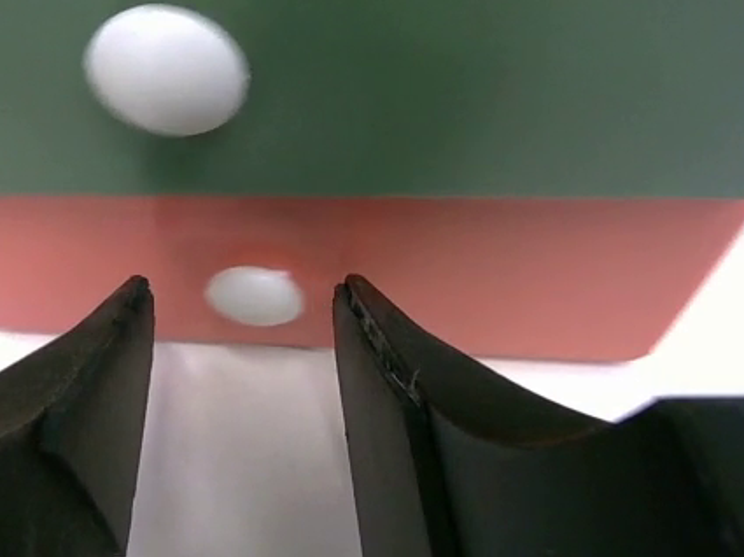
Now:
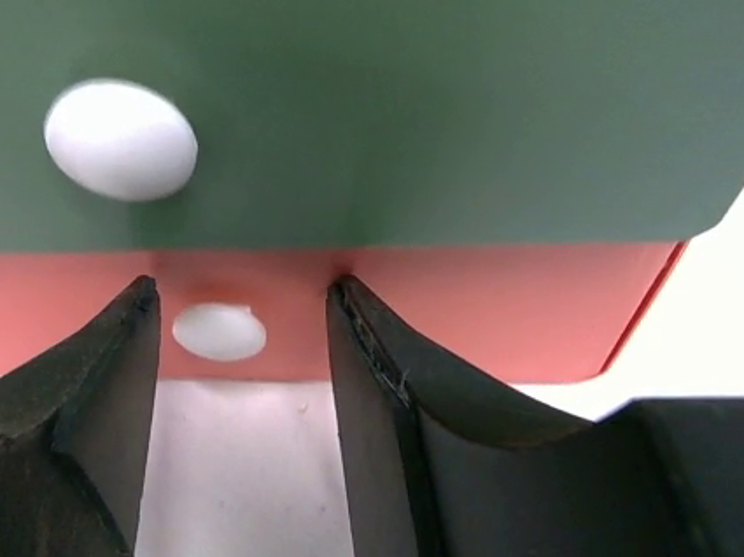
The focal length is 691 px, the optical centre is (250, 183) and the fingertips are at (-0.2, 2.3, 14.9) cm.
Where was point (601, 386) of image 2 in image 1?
[643, 370]
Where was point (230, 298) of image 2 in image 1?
[267, 256]
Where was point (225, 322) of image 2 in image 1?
[261, 283]
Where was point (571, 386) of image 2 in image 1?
[612, 368]
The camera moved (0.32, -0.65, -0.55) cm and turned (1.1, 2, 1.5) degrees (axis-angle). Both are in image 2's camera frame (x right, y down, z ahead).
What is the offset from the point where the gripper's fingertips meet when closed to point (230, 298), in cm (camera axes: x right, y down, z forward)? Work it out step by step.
In image 1: (267, 256)
Lens distortion: small
With the camera's turn undone = (267, 256) rotated by (-1.1, -2, -1.5) degrees = (245, 269)
Parallax in y = 269 - 298 = -29 px
Pixels from centre = 269 - 183 = 86 px
Depth = (focal length * move down - pixels from centre * move ahead) / parallax = (691 * (-0.65) - 86 * (-0.55)) / (-29) = (-449.15 - (-47.3)) / (-29) = -401.85 / (-29) = 13.9 cm
Right of the camera = (x - centre x) * depth / focal length = (230 - 250) * 13.9 / 691 = -0.4 cm
Down from the camera = (y - centre y) * depth / focal length = (298 - 183) * 13.9 / 691 = 2.3 cm
Offset = (right, down, depth) - fingertips = (-0.4, 2.3, 13.9) - (-0.2, 2.3, 14.9) = (-0.2, 0.0, -1.0) cm
Would closing now pinch that exact spot? yes
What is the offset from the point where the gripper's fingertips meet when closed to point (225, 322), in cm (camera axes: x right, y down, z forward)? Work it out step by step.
In image 1: (261, 283)
Lens distortion: small
With the camera's turn undone = (261, 283) rotated by (-1.1, -2, -1.5) degrees = (240, 297)
Parallax in y = 297 - 322 = -25 px
Pixels from centre = 297 - 183 = 114 px
Depth = (focal length * move down - pixels from centre * move ahead) / parallax = (691 * (-0.65) - 114 * (-0.55)) / (-25) = (-449.15 - (-62.7)) / (-25) = -386.45 / (-25) = 15.5 cm
Right of the camera = (x - centre x) * depth / focal length = (225 - 250) * 15.5 / 691 = -0.6 cm
Down from the camera = (y - centre y) * depth / focal length = (322 - 183) * 15.5 / 691 = 3.1 cm
Offset = (right, down, depth) - fingertips = (-0.6, 3.1, 15.5) - (-0.2, 2.3, 14.9) = (-0.4, 0.8, 0.6) cm
Would closing now pinch that exact spot? yes
